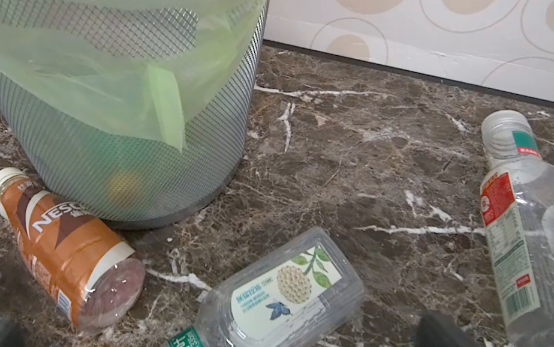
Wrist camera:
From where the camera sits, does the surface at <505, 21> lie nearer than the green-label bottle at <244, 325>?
No.
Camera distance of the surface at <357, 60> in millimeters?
543
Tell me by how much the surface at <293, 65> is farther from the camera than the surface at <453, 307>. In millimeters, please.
145
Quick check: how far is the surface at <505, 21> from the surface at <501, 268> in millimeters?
290
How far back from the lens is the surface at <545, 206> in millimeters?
352
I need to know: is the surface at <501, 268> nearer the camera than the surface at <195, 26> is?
No.
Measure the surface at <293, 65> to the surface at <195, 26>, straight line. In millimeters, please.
319
